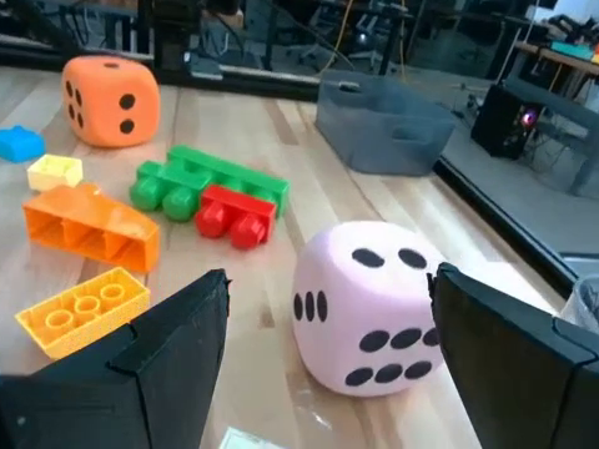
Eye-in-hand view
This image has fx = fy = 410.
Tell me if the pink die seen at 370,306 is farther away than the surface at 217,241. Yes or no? No
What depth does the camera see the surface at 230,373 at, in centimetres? 24.1 centimetres
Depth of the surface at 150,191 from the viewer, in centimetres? 34.9 centimetres
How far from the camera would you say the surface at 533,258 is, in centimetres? 40.5 centimetres
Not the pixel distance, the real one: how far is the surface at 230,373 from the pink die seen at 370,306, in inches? 3.9 inches
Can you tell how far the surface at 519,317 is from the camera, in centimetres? 7.5 centimetres
